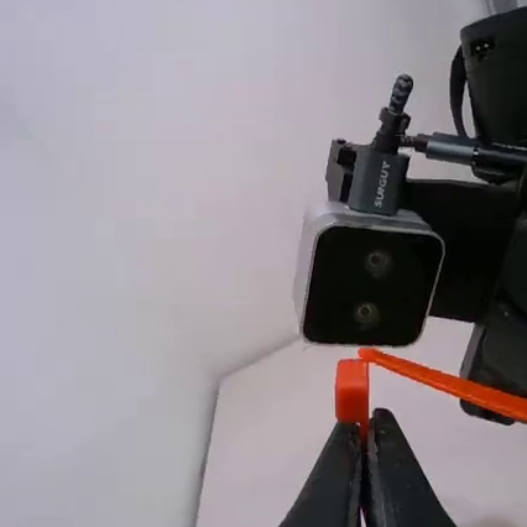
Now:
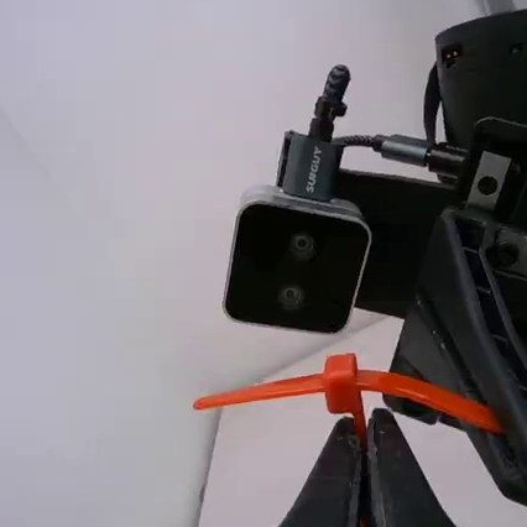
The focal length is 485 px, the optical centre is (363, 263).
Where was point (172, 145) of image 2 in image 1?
[172, 129]
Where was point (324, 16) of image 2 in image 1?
[325, 1]
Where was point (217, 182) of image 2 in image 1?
[216, 166]
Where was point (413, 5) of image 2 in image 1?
out of view
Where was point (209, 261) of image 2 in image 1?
[208, 246]
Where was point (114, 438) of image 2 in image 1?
[117, 419]
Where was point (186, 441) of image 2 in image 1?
[185, 423]
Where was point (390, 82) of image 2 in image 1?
[390, 68]
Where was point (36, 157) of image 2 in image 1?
[34, 139]
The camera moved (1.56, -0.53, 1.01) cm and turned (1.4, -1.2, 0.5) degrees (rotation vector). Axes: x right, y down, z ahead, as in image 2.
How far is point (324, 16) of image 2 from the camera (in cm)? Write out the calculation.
Match in image 1: (325, 1)
Lens distortion: small
Without the rotation = (325, 1) rotated by (-1.4, 1.2, -0.5) degrees = (333, 17)
Shift in x = 333 − 324 = 9 px, too small to triangulate
Estimated depth ≈ 80.5 cm
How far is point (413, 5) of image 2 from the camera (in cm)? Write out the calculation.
Match in image 1: out of view, so can't triangulate
Estimated depth ≈ 81.9 cm
